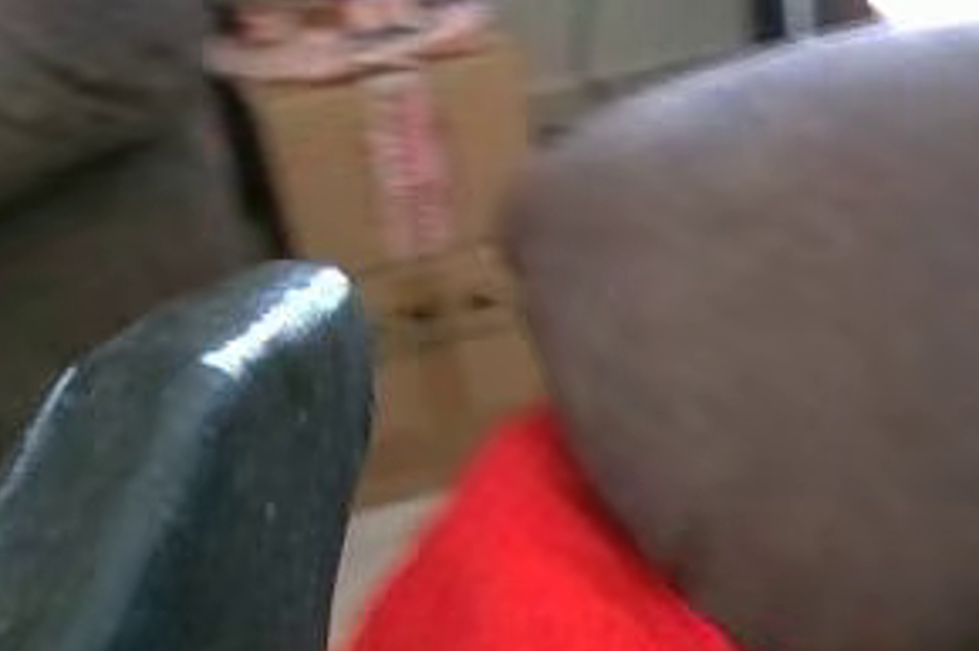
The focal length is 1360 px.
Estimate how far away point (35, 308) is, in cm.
91.7
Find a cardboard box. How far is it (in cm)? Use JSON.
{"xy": [352, 214], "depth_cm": 115.5}
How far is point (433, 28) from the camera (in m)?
1.158
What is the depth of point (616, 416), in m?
0.448
